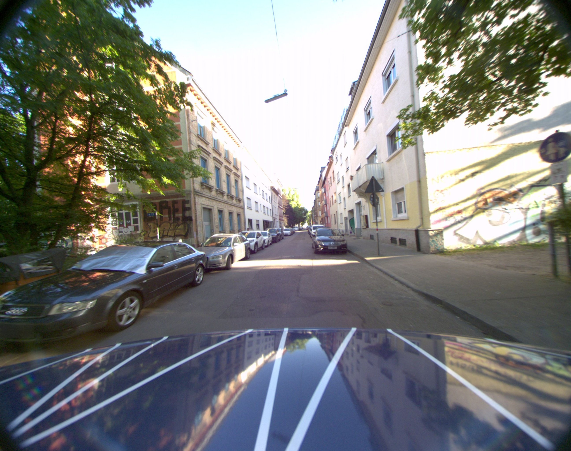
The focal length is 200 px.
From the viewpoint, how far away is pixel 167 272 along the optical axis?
15.2ft

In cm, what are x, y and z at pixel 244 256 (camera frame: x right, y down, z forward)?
(-213, 149, 1025)

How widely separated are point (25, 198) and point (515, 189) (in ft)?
58.6

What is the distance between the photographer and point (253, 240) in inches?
537

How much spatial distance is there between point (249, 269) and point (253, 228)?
744 inches

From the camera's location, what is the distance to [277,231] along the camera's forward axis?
23895 mm

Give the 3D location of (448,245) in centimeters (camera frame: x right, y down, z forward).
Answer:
(620, 69, 768)

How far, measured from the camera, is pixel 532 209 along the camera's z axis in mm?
7389

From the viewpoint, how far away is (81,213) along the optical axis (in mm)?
8871

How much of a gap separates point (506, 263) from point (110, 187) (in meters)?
20.3

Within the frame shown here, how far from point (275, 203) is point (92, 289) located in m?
45.4

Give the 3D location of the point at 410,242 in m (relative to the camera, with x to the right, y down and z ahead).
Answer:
(5.62, 0.67, 9.06)

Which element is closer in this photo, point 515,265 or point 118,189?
point 515,265

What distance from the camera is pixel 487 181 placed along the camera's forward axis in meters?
7.51

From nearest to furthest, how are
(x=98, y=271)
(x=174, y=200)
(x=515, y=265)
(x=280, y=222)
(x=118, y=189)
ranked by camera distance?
(x=98, y=271) < (x=515, y=265) < (x=118, y=189) < (x=174, y=200) < (x=280, y=222)

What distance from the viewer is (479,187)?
24.9ft

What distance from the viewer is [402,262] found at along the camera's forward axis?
7356 mm

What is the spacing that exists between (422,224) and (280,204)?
50712 mm

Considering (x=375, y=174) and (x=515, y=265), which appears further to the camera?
(x=375, y=174)

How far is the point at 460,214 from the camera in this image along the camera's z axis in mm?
7622

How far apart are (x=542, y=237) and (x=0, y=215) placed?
46.7 feet

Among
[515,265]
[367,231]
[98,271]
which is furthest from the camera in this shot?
[367,231]

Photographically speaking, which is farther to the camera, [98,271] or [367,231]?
[367,231]
